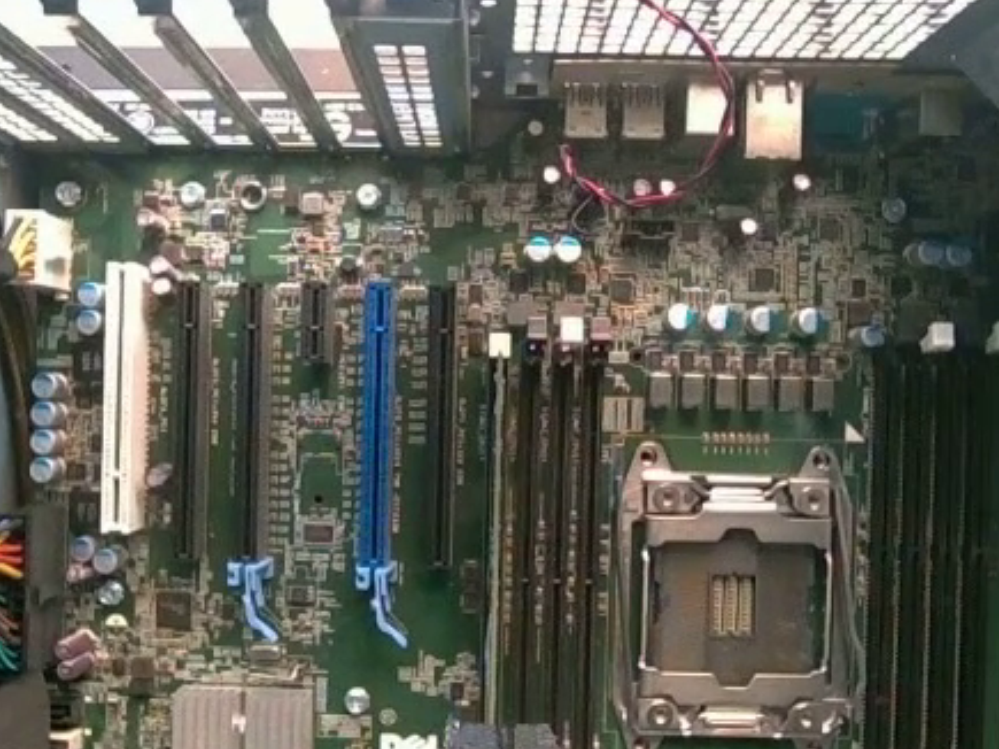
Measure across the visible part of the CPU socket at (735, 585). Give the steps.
Actual size ≈ 8.5 cm
Edges: (731, 736), (738, 474)
Apparent size = sqrt((738 - 731)^2 + (736 - 474)^2) = 262 px
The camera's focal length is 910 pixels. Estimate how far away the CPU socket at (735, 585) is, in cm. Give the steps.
Depth = focal length * actual size / apparent size = 910 * 8.5 / 262 = 29.5 cm
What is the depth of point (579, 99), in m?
0.28
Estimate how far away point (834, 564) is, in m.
0.29
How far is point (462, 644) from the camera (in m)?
0.30
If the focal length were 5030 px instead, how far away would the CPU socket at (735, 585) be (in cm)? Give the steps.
Depth = focal length * actual size / apparent size = 5030 * 8.5 / 262 = 163.2 cm
